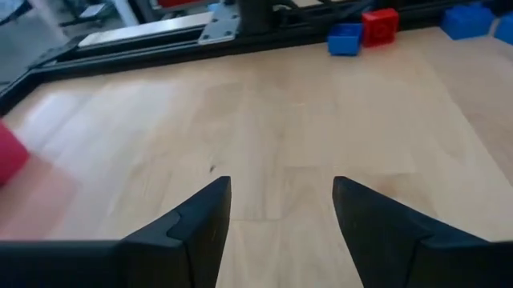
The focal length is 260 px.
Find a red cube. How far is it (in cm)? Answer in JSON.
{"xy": [381, 19], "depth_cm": 26.9}
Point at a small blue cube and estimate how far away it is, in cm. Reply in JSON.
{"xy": [345, 36], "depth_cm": 27.5}
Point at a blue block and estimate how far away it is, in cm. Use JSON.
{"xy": [467, 21], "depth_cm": 25.6}
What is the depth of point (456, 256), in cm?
4.8
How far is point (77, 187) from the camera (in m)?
0.231
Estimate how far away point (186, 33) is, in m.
0.377
